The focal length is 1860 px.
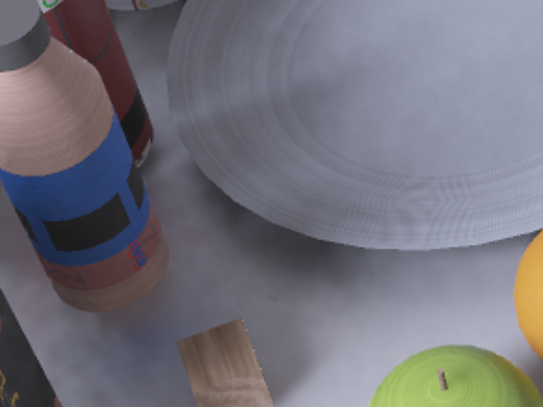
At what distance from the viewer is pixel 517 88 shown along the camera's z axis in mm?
810

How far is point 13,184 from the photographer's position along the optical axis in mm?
730

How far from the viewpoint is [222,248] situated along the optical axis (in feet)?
2.60

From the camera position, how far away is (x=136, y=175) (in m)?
0.76

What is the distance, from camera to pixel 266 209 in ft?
2.54

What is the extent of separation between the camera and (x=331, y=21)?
2.834 ft

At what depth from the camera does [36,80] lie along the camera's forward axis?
0.70m
